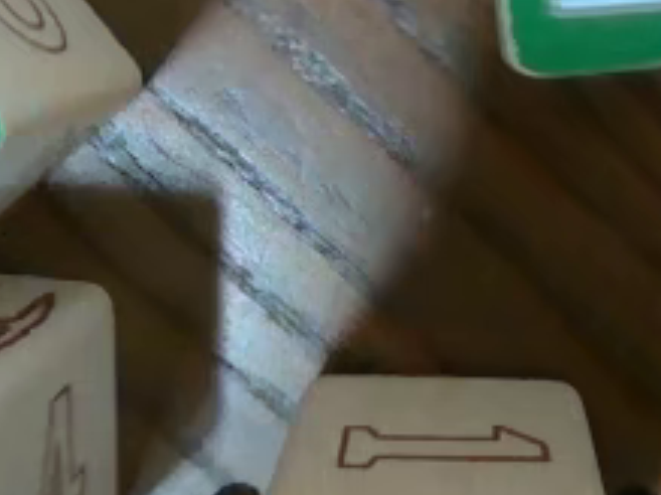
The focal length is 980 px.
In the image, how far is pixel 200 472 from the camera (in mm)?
113

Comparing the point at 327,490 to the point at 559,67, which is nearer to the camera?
the point at 559,67

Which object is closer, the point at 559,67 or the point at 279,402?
the point at 559,67

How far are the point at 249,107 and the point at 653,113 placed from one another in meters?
0.041

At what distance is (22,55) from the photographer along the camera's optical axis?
0.081 meters

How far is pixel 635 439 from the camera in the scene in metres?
0.104

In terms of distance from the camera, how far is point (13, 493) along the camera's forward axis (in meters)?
0.089

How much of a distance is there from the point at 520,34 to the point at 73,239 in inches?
2.35

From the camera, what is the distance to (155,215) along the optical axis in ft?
0.346

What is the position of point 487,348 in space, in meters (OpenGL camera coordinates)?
(0.017, -0.011, -0.104)

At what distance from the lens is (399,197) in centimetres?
10.1

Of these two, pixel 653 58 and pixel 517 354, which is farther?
pixel 517 354

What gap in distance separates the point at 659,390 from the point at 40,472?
2.44 inches

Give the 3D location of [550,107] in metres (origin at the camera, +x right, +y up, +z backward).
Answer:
(0.022, 0.014, -0.095)

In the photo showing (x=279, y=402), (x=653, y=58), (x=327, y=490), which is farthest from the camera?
(x=279, y=402)

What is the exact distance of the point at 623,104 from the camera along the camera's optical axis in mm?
94

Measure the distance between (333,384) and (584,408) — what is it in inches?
1.03

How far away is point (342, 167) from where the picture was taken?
10.1 centimetres

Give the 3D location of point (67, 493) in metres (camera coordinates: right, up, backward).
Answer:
(-0.025, -0.024, -0.100)

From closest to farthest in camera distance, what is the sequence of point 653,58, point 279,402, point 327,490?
1. point 653,58
2. point 327,490
3. point 279,402

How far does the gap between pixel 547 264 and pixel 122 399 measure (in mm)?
49

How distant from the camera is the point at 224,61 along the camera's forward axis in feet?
0.326
